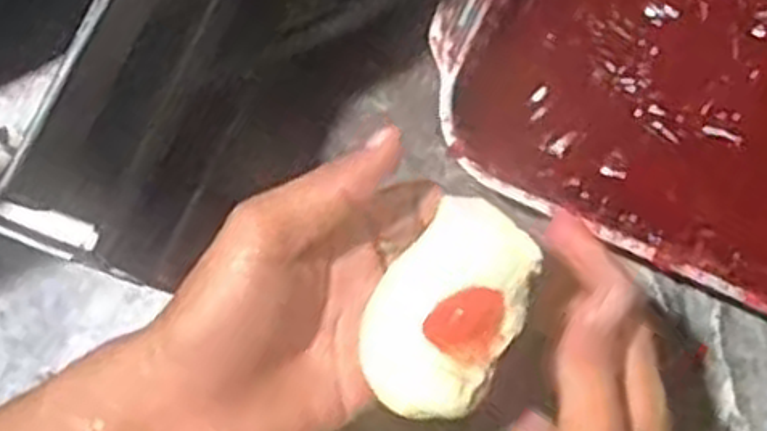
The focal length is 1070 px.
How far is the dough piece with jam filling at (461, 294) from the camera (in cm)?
40.9
